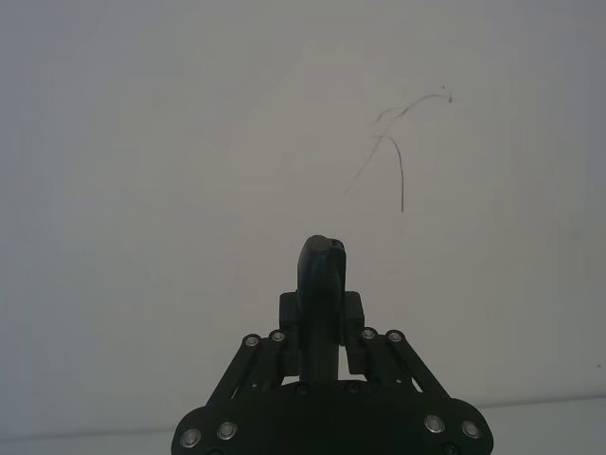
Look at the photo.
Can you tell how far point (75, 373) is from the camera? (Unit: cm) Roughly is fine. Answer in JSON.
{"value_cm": 49}
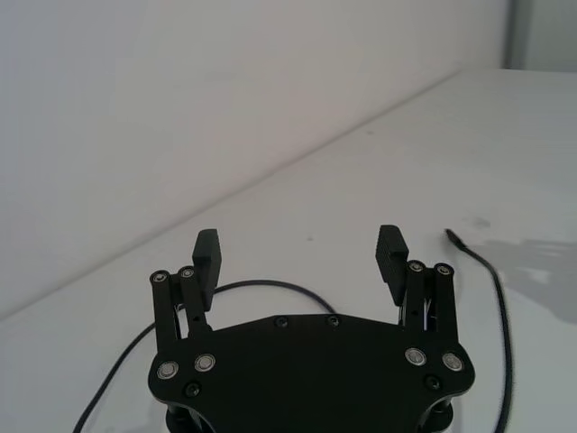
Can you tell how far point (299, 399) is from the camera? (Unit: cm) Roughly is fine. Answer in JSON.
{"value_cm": 9}
